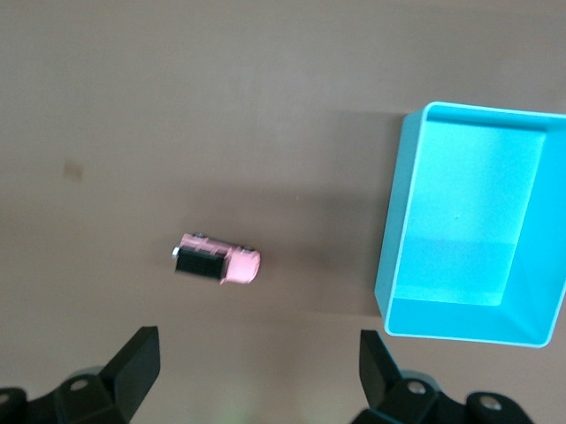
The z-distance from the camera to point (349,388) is 61.5 cm.
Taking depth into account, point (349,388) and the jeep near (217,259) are 35.6 cm apart.
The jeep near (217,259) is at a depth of 48.1 cm.
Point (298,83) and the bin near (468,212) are 33.5 cm apart.
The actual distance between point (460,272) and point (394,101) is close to 30.1 cm.
